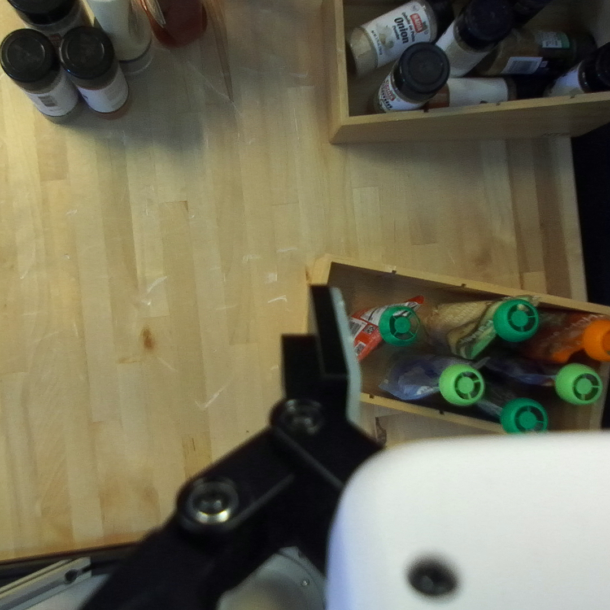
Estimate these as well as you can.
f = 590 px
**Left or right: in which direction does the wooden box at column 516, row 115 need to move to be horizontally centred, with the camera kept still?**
left

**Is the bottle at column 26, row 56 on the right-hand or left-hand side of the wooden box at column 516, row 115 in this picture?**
left

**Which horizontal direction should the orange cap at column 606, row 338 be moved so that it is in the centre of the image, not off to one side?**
left

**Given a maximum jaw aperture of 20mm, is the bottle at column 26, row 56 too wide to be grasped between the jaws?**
yes

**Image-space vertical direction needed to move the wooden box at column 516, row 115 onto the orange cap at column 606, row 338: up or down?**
down

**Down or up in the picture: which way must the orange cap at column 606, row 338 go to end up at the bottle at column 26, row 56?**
up

